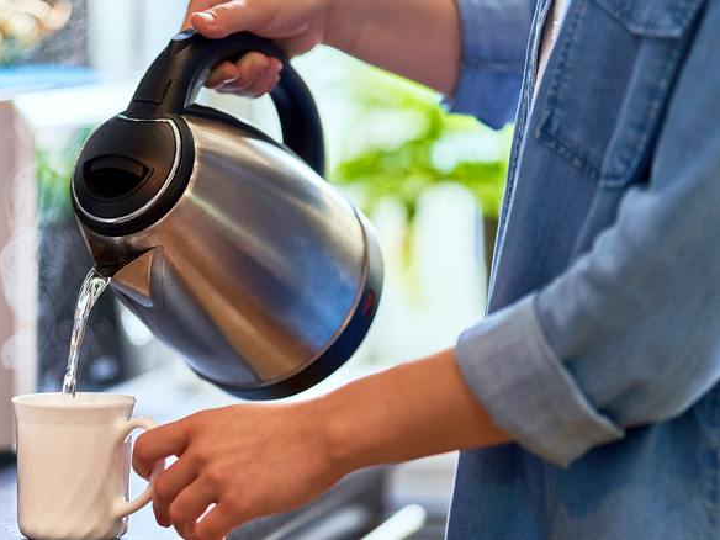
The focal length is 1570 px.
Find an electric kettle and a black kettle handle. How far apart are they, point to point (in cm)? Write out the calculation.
Electric kettle: at (227, 228), depth ≈ 103.8 cm
Black kettle handle: at (195, 68), depth ≈ 108.4 cm
Offset in the image plane ≈ 11.4 cm
Depth offset = 108.4 - 103.8 = 4.6 cm
Distance = sqrt(offset in the image plane^2 + depth offset^2) = sqrt(11.4^2 + 4.6^2) = 12.3 cm
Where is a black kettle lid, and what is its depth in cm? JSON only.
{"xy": [131, 173], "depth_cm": 101.6}
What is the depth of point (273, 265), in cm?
105.8
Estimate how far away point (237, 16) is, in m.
1.124
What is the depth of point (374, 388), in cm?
90.5
